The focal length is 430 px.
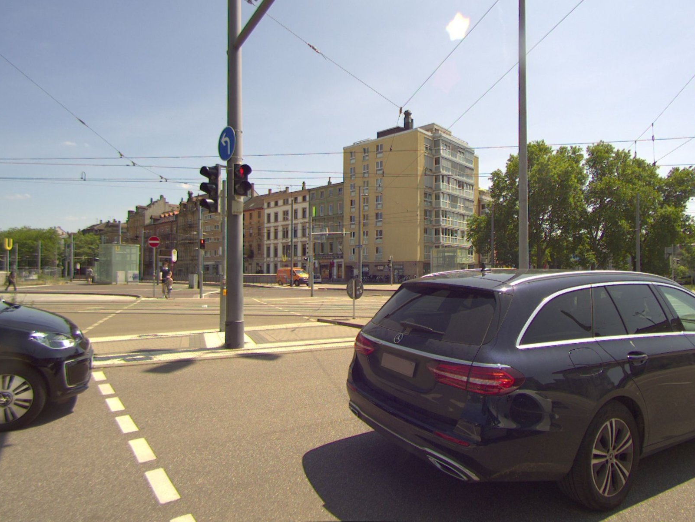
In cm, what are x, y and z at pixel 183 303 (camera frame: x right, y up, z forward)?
(-675, -168, 1781)

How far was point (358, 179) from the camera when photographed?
239 ft

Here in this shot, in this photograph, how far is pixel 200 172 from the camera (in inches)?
301

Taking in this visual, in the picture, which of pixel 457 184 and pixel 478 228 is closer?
pixel 478 228

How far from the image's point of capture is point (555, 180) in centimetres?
5510

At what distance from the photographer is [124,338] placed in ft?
28.6

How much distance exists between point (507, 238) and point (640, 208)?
59.5 feet

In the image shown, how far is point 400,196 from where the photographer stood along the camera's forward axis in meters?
66.7

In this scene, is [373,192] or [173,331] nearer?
[173,331]

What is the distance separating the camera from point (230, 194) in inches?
301

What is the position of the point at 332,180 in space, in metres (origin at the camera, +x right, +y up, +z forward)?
(-2.74, 13.70, 76.52)

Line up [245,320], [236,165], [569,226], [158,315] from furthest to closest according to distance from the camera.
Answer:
1. [569,226]
2. [158,315]
3. [245,320]
4. [236,165]

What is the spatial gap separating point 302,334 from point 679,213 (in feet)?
223

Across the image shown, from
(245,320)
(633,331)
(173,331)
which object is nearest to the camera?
(633,331)

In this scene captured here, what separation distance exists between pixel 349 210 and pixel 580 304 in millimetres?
71771

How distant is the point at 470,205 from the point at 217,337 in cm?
7511

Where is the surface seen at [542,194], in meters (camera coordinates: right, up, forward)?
(25.30, 8.31, 55.05)

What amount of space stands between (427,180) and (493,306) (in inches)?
2661

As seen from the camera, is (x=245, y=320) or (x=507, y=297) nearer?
(x=507, y=297)

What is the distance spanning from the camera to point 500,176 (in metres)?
66.5

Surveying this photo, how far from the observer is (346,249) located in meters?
74.5

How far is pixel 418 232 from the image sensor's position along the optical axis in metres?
65.4

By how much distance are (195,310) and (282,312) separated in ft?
10.4
